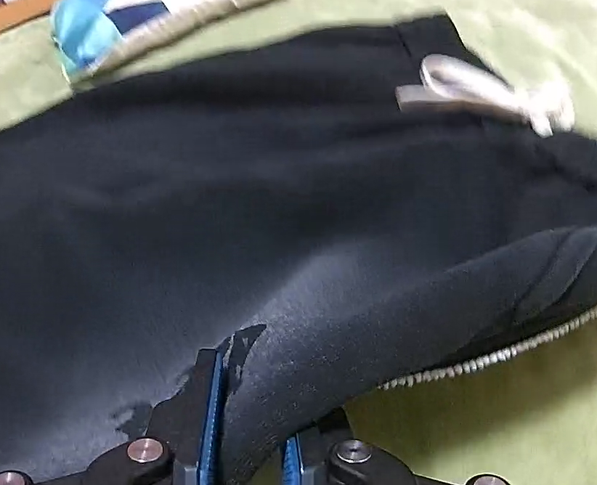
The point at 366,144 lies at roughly 24 cm from the camera.
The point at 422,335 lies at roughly 11 cm from the camera.
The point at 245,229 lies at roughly 20 cm from the camera.
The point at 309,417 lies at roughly 10 cm from the camera.
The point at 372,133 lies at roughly 26 cm from the camera.
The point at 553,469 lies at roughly 13 cm from the camera.
